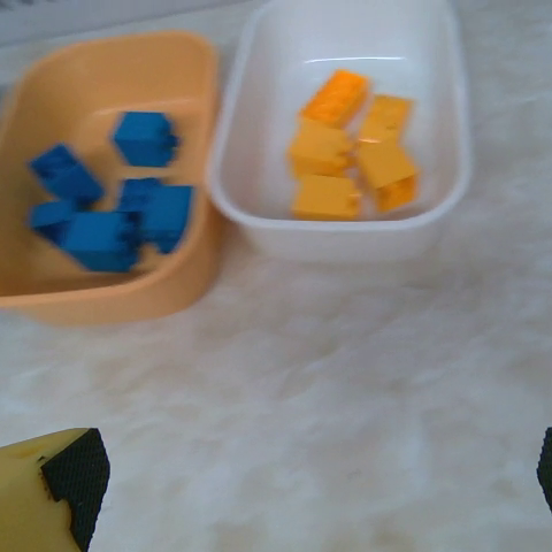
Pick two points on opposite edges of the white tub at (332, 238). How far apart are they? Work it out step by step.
Physical size: about 16.5 cm
Edges: (217, 131), (469, 131)
Apparent size = 469 - 217 = 252 px
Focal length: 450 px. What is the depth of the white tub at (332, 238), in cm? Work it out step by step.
Distance from the camera = focal length * physical size / apparent size = 450 * 16.5 / 252 = 29.5 cm
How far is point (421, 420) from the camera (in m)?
0.267
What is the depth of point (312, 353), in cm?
29.4
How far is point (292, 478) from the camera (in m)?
0.259
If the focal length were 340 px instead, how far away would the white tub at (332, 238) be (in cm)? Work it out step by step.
Distance from the camera = focal length * physical size / apparent size = 340 * 16.5 / 252 = 22.3 cm
